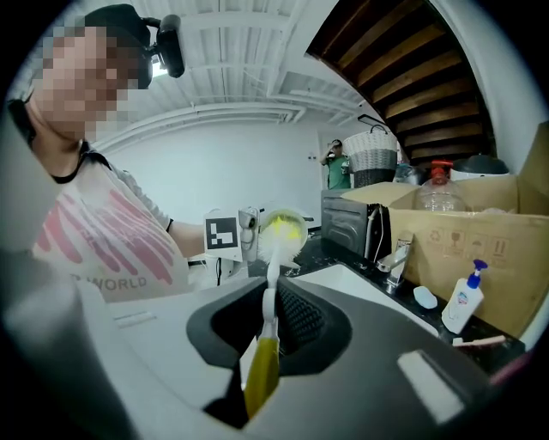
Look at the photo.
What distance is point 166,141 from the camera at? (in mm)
about 1709 mm
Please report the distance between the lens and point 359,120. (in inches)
about 76.8 in
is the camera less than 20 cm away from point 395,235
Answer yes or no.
no
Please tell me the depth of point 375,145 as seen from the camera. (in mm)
about 711 mm
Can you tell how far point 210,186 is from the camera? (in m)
about 2.001 m
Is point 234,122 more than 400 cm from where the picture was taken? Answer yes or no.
no
